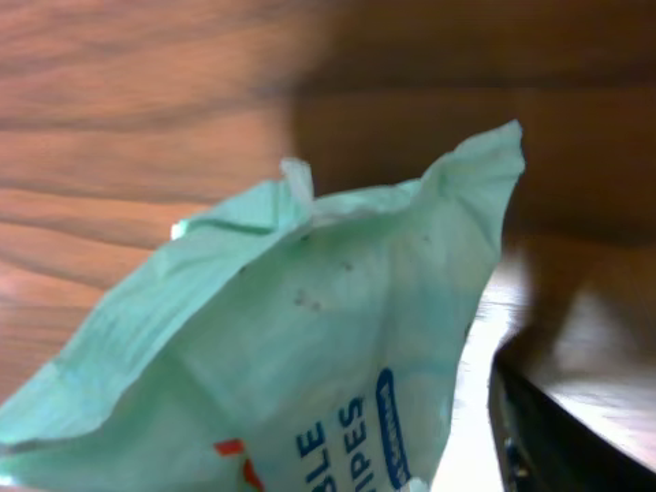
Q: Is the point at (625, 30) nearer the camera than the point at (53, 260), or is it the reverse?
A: point at (625, 30)
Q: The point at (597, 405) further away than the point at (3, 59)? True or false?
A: False.
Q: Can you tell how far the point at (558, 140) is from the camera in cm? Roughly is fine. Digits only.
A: 7
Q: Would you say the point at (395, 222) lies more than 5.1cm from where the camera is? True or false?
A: True.
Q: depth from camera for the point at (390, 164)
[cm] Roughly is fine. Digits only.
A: 8
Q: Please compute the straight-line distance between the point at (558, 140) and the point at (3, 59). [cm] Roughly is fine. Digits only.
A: 13
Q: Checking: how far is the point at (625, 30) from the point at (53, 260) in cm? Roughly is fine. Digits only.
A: 16
